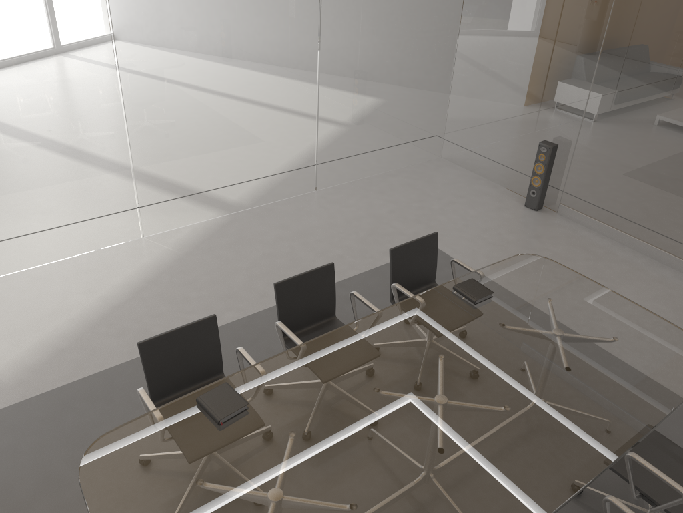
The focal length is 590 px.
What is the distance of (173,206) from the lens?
5340 millimetres

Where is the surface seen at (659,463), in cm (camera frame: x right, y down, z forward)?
(155, 101, 288)

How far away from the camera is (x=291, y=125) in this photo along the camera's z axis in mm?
5726

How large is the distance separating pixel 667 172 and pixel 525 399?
3.31m

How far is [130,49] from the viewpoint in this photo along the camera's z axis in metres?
4.51

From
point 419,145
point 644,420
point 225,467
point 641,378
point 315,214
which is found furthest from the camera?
point 419,145

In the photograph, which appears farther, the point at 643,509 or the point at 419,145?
the point at 419,145

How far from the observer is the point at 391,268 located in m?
3.80

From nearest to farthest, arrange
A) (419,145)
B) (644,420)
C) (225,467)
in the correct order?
(225,467) → (644,420) → (419,145)

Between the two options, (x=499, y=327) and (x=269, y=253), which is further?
(x=269, y=253)

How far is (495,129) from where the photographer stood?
6455 mm

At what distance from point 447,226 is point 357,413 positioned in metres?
3.37

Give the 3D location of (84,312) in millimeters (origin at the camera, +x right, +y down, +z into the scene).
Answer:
(-1893, 410, 4355)

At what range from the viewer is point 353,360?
2968 mm

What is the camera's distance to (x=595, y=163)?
221 inches

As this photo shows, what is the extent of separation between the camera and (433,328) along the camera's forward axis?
321 centimetres

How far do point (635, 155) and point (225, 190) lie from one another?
374cm

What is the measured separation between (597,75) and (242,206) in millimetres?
3507

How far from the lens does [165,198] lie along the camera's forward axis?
5261 mm

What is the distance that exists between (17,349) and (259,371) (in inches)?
82.9

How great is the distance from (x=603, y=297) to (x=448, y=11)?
3.97m

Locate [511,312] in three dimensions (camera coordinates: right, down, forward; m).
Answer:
(0.97, 0.32, 3.37)
